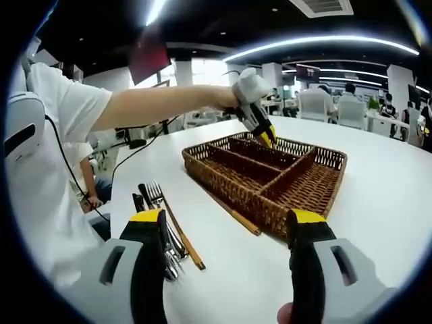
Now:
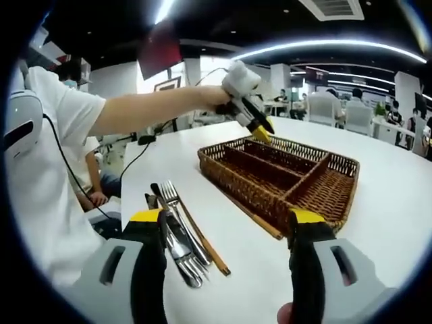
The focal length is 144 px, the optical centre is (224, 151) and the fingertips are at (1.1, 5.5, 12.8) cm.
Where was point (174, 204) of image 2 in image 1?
[158, 202]
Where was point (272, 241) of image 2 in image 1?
[250, 237]
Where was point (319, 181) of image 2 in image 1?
[304, 175]
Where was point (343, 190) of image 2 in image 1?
[330, 183]
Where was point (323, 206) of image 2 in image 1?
[307, 200]
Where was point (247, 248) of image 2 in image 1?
[224, 243]
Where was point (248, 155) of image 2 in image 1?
[230, 153]
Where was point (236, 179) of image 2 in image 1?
[215, 176]
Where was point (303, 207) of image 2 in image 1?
[285, 202]
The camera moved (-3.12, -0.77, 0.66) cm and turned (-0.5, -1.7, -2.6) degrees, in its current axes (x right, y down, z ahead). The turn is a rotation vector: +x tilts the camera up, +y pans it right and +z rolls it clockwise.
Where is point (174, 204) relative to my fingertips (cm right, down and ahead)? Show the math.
Match in image 1: (158, 202)
Lens distortion: too large to triangulate
Estimated depth ≈ 24.4 cm
Right of the camera ≈ -9.3 cm
Down from the camera ≈ 10.1 cm
Offset = (right, down, depth) − fingertips = (-9.3, 10.1, 24.4) − (1.1, 5.5, 12.8) = (-10.4, 4.6, 11.6) cm
Between the fingers? no
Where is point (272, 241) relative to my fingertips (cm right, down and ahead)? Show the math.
Match in image 1: (250, 237)
Lens distortion: too large to triangulate
Estimated depth ≈ 16.0 cm
Right of the camera ≈ 6.6 cm
Down from the camera ≈ 12.5 cm
Offset = (right, down, depth) − fingertips = (6.6, 12.5, 16.0) − (1.1, 5.5, 12.8) = (5.5, 7.0, 3.2) cm
Between the fingers? no
